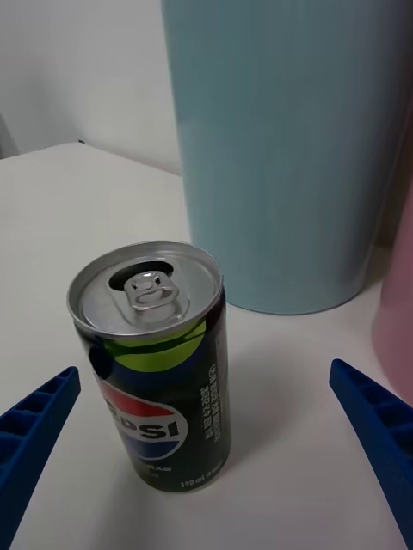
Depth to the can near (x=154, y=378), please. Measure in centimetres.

That's 10.4 cm.

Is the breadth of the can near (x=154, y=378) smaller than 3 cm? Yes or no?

No.

